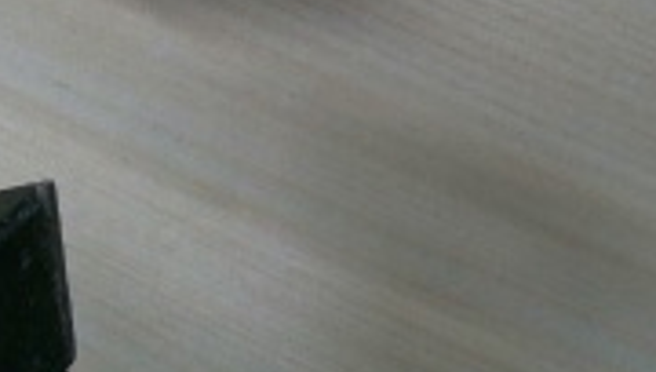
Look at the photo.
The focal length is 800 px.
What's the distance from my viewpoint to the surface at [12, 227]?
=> 8.3 centimeters
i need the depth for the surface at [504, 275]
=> 14.4 centimeters
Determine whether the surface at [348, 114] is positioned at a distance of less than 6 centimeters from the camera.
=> no
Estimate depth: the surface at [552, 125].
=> 14.0 centimeters
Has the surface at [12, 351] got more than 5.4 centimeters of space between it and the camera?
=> yes
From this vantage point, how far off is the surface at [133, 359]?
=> 15.6 centimeters
